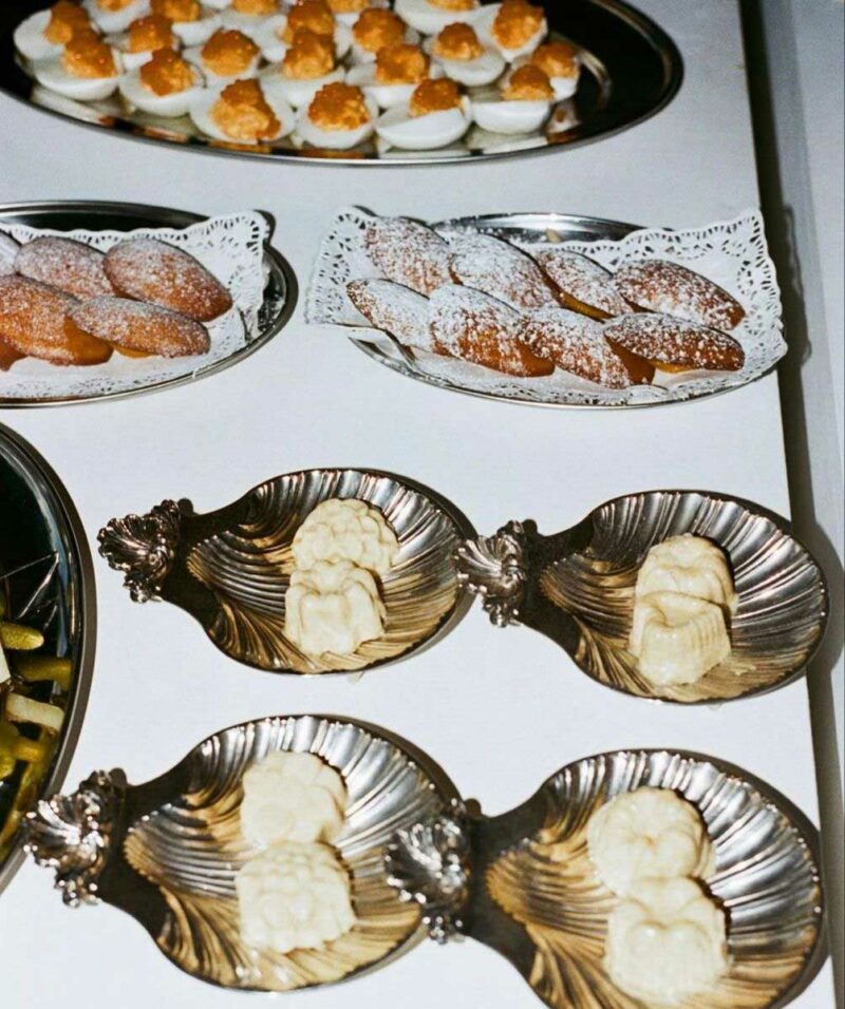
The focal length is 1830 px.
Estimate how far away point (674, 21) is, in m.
1.16
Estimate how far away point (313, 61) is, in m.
1.06
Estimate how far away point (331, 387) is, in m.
0.89
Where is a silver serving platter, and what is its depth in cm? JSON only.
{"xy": [205, 848], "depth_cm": 68.4}
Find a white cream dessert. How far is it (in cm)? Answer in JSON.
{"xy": [648, 839], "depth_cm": 67.2}
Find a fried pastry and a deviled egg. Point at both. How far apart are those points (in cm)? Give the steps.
Fried pastry: pixel (675, 343), depth ≈ 85.6 cm
Deviled egg: pixel (243, 113), depth ≈ 103.3 cm
Offset across the image ≈ 26.3 cm
Depth offset = 103.3 - 85.6 = 17.7 cm
Straight-line distance = √(offset across the image² + depth offset²) = √(26.3² + 17.7²) = 31.7 cm
